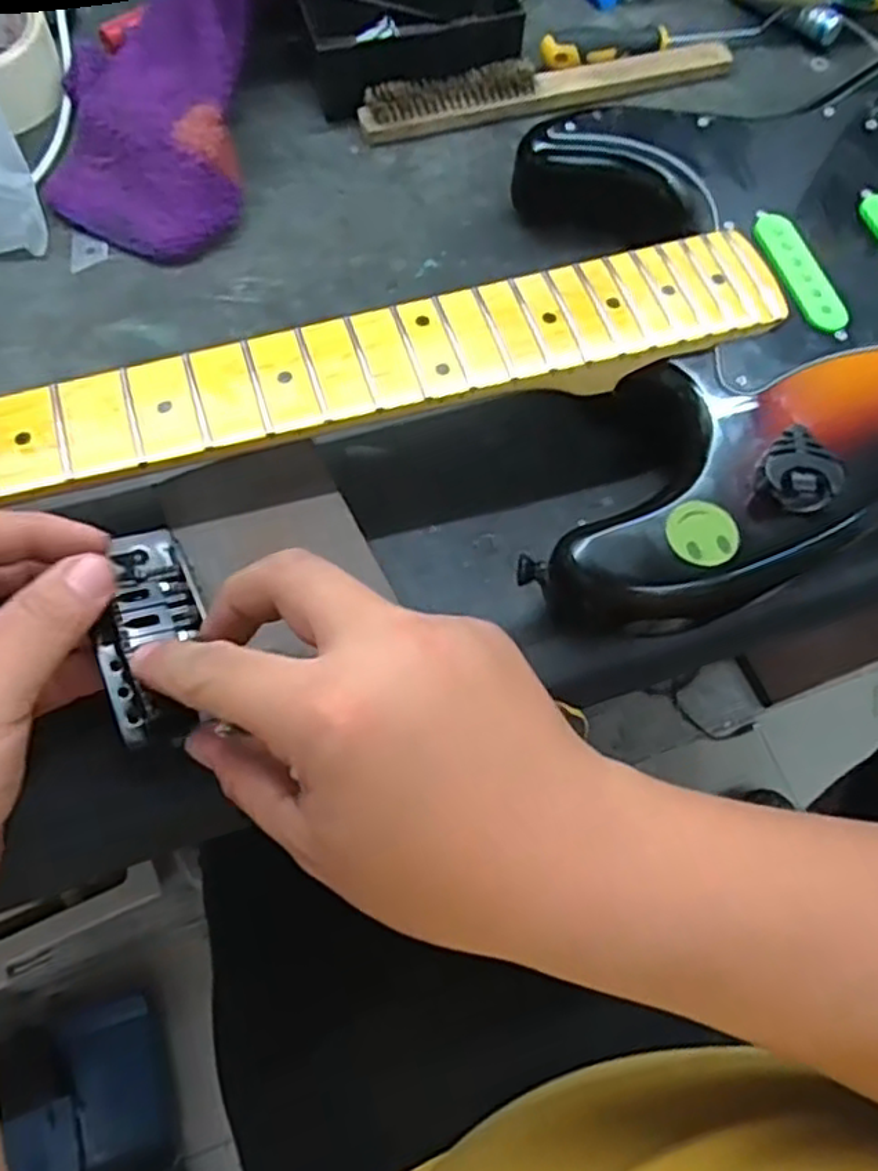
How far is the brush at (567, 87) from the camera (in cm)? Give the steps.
Opposite edges: (358, 118), (730, 52)
Actual size parallel to the image plane ~ 22.5 cm
Apparent size = sqrt((730 - 358)**2 + (118 - 52)**2) = 378 px
Focal length ~ 810 px
Distance = focal length * actual size / apparent size = 810 * 22.5 / 378 = 48.2 cm
